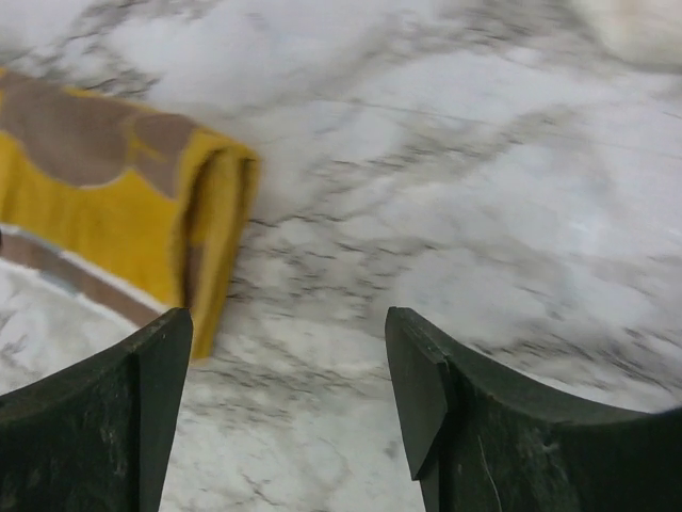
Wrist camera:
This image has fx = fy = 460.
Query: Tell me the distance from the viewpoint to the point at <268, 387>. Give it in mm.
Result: 262 millimetres.
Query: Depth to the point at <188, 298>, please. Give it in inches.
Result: 10.1 inches.
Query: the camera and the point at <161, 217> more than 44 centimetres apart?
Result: No.
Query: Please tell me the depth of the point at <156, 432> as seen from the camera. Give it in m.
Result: 0.110 metres.
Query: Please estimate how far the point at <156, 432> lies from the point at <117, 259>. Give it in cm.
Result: 19.7 centimetres.
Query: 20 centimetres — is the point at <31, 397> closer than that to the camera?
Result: Yes.
